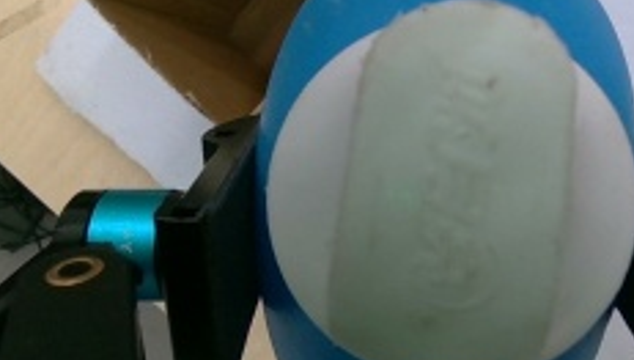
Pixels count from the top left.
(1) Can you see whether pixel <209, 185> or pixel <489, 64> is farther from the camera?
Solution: pixel <209, 185>
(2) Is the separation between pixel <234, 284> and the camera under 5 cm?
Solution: no
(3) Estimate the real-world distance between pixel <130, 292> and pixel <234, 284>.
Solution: about 2.0 cm
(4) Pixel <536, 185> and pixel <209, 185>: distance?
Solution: about 4.5 cm
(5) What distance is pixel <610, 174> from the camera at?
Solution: about 6.9 cm
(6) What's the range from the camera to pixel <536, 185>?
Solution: about 6.5 cm
